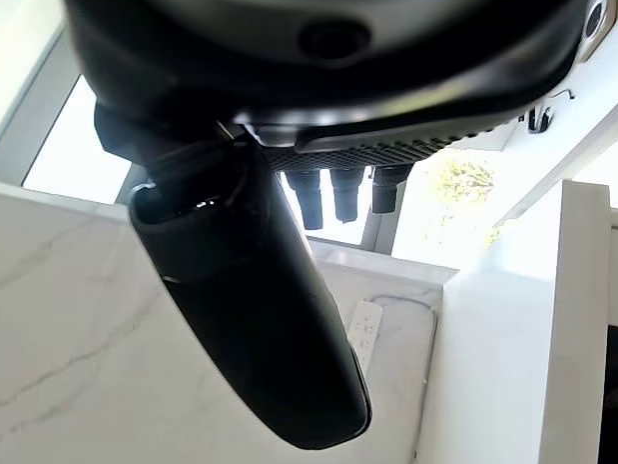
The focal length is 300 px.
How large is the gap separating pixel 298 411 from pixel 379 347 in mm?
712

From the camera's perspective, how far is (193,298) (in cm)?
6.3

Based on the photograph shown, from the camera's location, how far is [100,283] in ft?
2.801

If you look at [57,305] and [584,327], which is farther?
[57,305]

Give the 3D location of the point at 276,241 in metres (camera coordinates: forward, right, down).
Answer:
(0.062, -0.007, 0.002)

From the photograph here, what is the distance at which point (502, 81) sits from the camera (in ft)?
0.156

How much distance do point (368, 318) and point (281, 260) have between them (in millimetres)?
721

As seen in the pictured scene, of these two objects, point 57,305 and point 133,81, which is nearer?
point 133,81

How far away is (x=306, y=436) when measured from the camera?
0.251 ft

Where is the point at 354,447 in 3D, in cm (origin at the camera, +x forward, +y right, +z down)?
(65.3, 10.3, 48.2)

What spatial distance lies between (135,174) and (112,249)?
0.470 meters

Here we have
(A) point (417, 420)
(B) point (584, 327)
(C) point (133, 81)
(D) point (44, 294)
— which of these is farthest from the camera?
(D) point (44, 294)

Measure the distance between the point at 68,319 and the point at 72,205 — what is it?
375 millimetres

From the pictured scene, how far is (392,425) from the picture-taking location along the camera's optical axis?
65.3 centimetres

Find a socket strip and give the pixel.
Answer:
(367, 329)

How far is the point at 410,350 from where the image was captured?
703 millimetres

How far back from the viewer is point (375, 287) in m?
0.780

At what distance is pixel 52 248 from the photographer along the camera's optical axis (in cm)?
92.5
